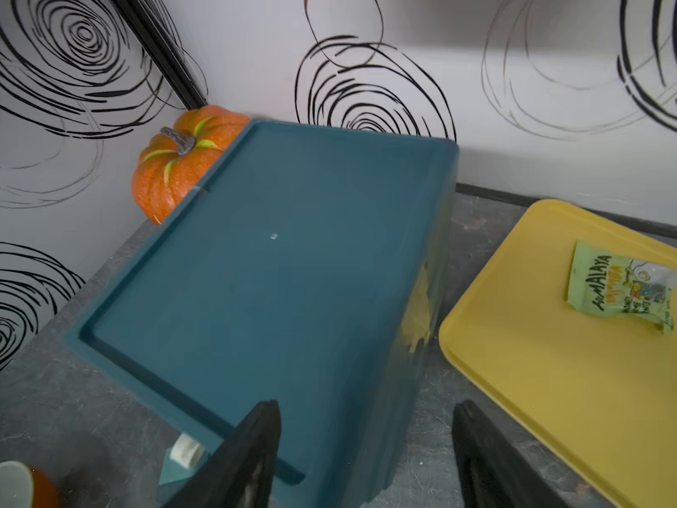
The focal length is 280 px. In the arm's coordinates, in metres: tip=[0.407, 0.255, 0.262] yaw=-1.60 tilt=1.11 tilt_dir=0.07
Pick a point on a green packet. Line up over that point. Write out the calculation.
Green packet: at (615, 284)
Where the gripper would land: (415, 458)
Gap right in the image ≈ 0.247 m
Gap up in the image ≈ 0.155 m
Image right, in the arm's axes = (cos(yaw), sin(yaw)) = (cos(-1.60), sin(-1.60)) = (-0.029, -1.000)
Image up, in the arm's axes = (-sin(yaw), cos(yaw)) = (1.000, -0.029)
Move = gap right × image right + gap up × image up = 0.247 × (-0.029, -1.000) + 0.155 × (1.000, -0.029) = (0.148, -0.251) m
Target = tip + move = (0.407, 0.255) + (0.148, -0.251) = (0.555, 0.004) m
Length of the move = √(0.148² + (-0.251)²) = 0.291 m
Lined up to begin with (within 0.02 m)? 0.291 ≥ 0.02, so no
